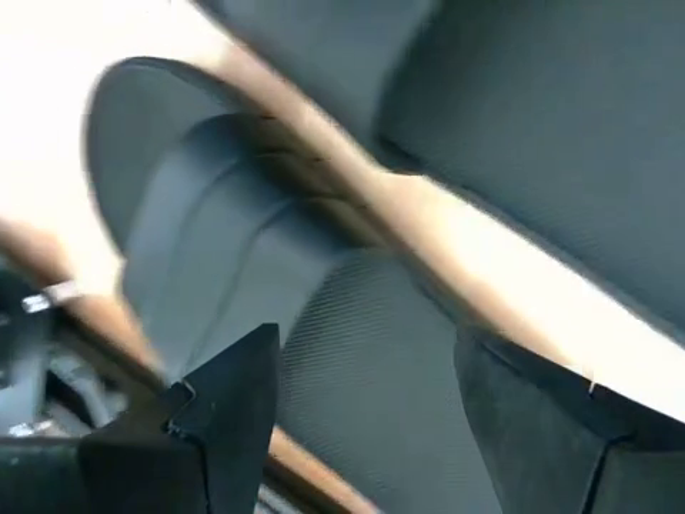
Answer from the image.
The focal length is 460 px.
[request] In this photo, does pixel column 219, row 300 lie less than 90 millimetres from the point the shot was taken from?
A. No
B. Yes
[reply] A.
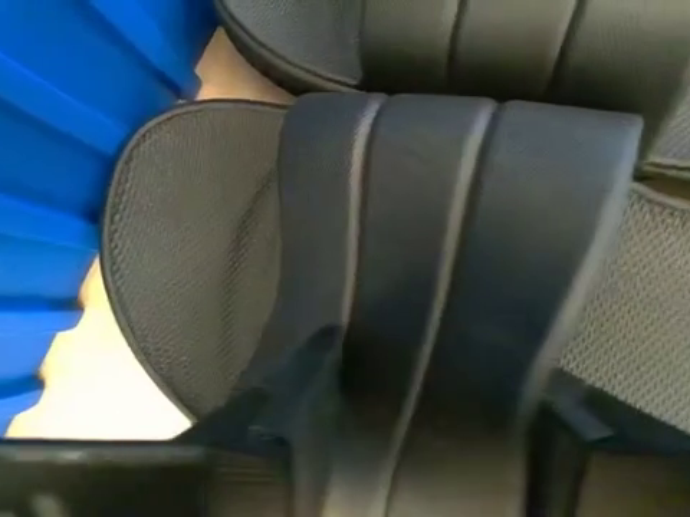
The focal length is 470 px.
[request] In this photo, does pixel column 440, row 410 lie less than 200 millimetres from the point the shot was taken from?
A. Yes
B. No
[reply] A.
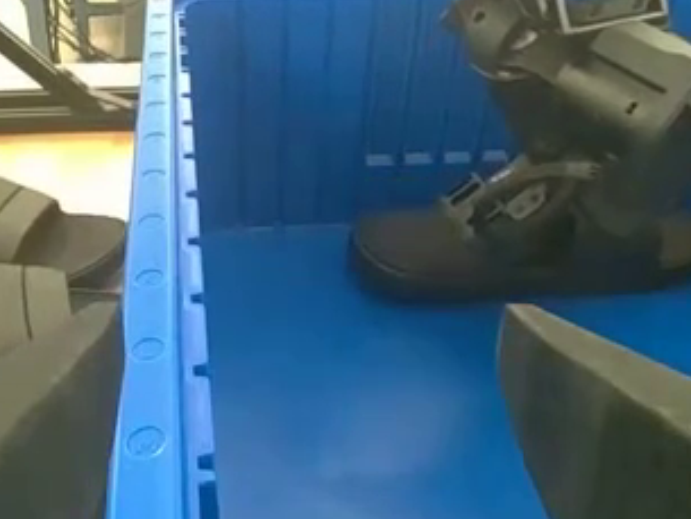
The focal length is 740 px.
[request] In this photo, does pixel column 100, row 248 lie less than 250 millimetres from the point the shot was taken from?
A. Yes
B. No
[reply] B.
